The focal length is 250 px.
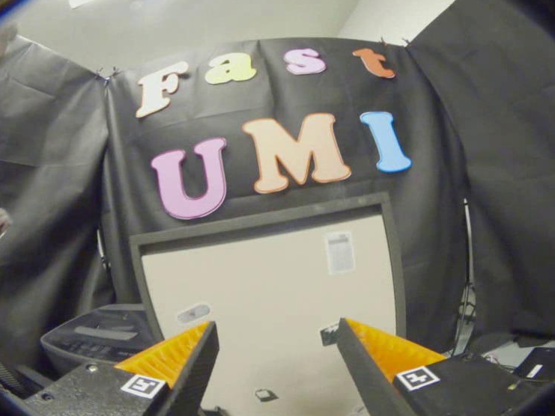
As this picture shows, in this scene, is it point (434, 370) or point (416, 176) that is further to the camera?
point (416, 176)

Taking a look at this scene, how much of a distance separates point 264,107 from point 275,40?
0.446 metres

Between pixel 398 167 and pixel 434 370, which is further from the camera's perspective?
pixel 398 167

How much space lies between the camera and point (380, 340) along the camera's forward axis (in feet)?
0.345

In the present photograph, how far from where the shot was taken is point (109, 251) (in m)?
0.676

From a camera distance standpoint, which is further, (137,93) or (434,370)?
(137,93)

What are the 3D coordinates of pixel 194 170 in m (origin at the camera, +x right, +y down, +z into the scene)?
(-0.252, -0.134, 0.710)

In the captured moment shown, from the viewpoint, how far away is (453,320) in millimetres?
625

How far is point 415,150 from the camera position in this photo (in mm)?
715

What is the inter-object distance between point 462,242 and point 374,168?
437mm

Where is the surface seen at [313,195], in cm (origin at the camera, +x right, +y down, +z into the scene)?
(10.1, -4.1, 68.6)

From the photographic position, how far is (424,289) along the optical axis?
0.641 m

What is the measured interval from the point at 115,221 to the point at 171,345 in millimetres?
759

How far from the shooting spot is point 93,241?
0.706 meters

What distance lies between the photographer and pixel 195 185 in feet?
2.314

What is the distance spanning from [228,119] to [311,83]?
0.325 meters

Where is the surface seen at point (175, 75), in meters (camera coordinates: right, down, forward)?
(-0.400, -0.612, 0.777)

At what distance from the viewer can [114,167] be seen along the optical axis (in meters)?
0.717

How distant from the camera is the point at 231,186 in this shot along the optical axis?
27.36 inches

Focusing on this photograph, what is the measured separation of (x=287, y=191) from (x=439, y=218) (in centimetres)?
50.2

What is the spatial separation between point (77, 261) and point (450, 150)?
141.4cm
